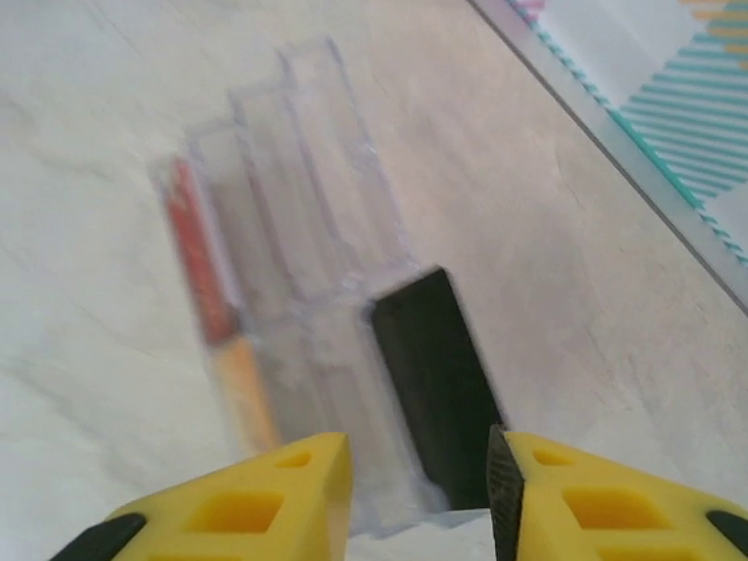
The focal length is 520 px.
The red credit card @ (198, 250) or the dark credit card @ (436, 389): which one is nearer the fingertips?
The dark credit card.
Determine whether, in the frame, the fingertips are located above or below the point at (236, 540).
Above.
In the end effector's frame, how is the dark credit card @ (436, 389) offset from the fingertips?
Right 0.6 cm, down 5.5 cm, forward 8.6 cm.
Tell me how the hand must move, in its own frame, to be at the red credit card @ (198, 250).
Left 11.0 cm, down 3.4 cm, forward 16.5 cm.
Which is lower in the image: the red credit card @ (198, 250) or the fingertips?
The fingertips.
